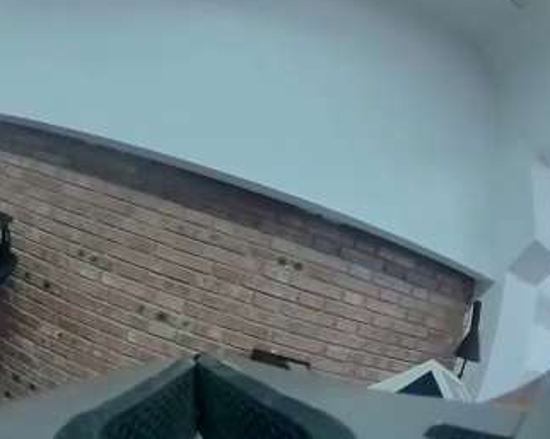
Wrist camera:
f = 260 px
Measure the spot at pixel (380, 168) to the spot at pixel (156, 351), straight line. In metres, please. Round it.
It's about 1.16 metres.
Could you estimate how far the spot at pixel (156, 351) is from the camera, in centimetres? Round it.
Maybe 85 centimetres.
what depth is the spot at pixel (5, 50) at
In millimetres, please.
About 724 millimetres.
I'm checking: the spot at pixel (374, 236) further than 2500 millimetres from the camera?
Nope
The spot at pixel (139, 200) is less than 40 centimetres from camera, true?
Nope
